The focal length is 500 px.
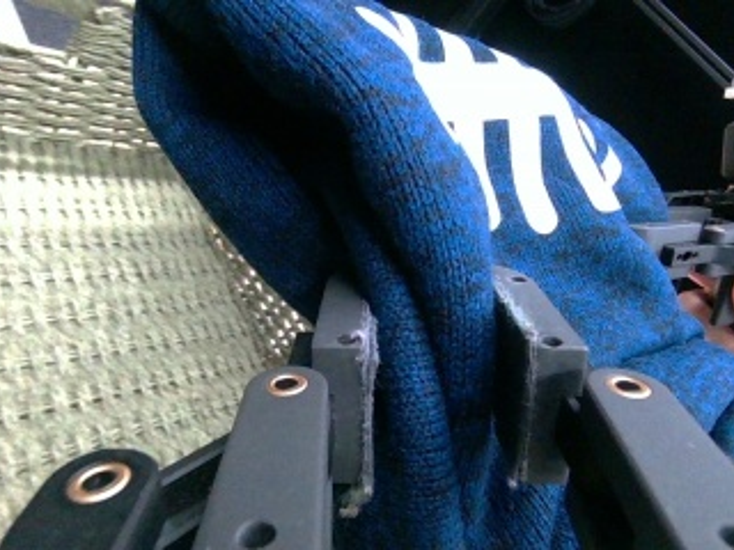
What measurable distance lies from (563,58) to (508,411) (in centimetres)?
170.9

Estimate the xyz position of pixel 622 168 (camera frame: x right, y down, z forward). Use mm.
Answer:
(107, -45, 204)

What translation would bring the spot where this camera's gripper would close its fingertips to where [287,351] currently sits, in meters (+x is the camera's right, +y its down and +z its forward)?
(-0.064, 0.042, 0.207)

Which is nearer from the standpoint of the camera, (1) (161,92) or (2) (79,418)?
(1) (161,92)

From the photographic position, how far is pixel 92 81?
0.325 metres

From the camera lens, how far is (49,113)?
33.0 centimetres

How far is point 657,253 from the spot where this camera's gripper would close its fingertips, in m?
0.132

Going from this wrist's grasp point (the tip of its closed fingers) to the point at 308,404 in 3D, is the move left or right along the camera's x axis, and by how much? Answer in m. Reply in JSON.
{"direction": "left", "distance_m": 0.021}

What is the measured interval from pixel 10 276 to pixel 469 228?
11.19 inches

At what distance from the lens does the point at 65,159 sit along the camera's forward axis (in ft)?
1.127

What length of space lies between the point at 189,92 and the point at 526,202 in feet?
0.368

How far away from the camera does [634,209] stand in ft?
0.666

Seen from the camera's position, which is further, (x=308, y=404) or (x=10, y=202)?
(x=10, y=202)

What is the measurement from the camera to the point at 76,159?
349 mm

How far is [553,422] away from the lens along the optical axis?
0.253ft

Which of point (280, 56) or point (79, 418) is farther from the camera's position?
point (79, 418)

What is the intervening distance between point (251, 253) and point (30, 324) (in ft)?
0.747

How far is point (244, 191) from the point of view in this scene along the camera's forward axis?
0.310ft

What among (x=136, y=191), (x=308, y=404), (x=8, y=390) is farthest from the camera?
(x=136, y=191)

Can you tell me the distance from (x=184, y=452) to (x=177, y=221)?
0.170 metres

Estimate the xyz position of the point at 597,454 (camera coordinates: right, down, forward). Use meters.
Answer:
(0.030, 0.024, 0.064)

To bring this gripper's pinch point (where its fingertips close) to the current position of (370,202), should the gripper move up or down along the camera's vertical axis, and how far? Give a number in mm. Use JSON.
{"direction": "up", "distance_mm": 20}

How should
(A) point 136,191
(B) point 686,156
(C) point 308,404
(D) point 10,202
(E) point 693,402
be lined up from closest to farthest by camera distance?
(C) point 308,404, (E) point 693,402, (D) point 10,202, (A) point 136,191, (B) point 686,156

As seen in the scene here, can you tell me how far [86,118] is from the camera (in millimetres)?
344

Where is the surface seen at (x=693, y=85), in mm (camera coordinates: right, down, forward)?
(845, -489, 1249)

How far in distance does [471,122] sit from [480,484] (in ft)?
0.353

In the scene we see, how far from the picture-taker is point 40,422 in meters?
0.242
